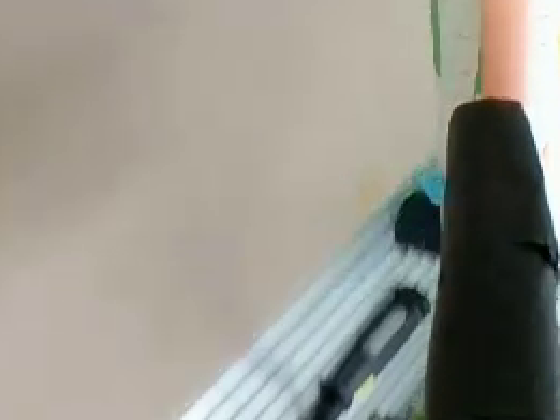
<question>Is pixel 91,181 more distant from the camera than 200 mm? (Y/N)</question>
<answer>Y</answer>
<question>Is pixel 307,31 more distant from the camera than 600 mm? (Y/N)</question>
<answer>N</answer>
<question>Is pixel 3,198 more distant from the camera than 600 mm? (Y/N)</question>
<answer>N</answer>
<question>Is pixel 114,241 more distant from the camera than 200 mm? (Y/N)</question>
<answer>Y</answer>
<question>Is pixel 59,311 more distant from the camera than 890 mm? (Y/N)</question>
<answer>N</answer>
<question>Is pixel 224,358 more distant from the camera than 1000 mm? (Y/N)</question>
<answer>N</answer>
